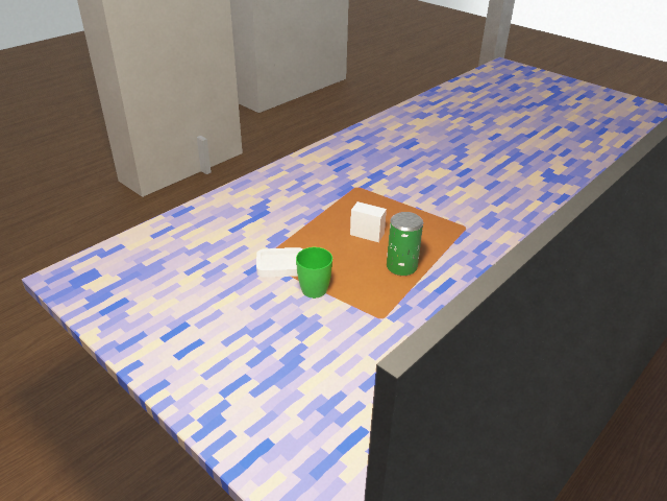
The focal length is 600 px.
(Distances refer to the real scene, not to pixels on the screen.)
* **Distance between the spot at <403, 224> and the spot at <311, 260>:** 0.198 meters
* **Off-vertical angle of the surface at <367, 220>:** 1 degree
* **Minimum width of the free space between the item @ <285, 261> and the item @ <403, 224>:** 0.171 meters
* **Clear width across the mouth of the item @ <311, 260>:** 0.068 meters
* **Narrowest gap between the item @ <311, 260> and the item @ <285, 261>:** 0.023 meters
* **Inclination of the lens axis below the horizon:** 37 degrees
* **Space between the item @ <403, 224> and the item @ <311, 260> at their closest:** 0.130 meters
